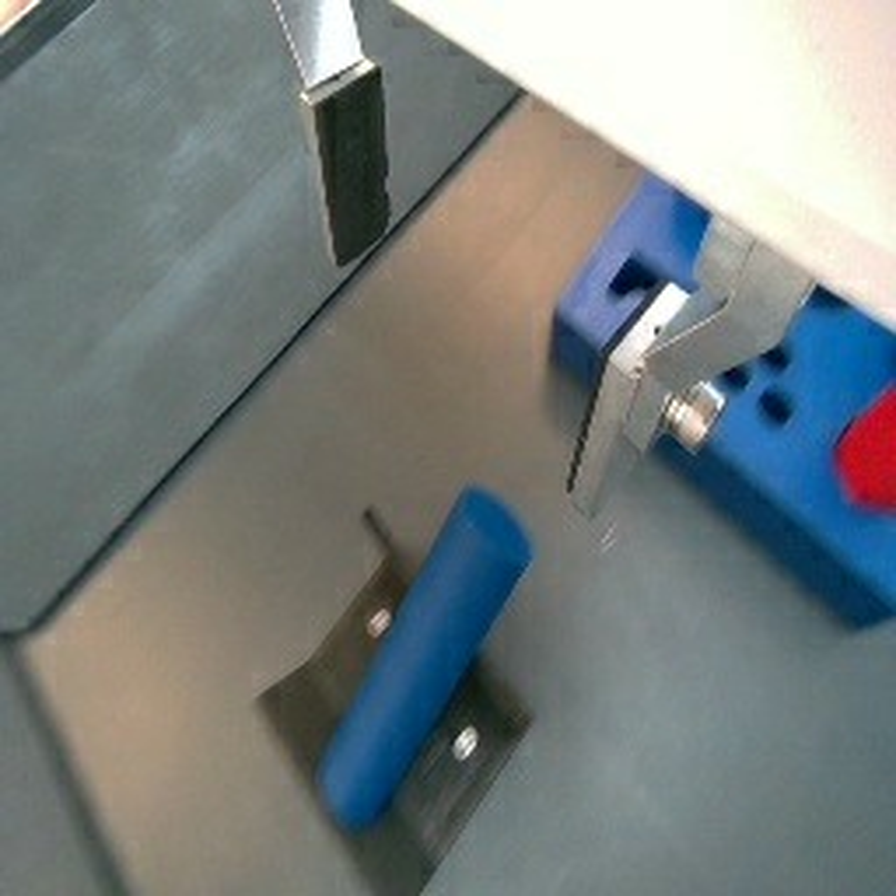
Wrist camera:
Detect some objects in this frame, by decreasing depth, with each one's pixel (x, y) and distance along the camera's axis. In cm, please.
dark metal bracket: [481, 729]; 32.3 cm
blue block with holes: [768, 456]; 30.8 cm
red plastic part: [866, 453]; 28.2 cm
blue cylinder: [481, 551]; 23.7 cm

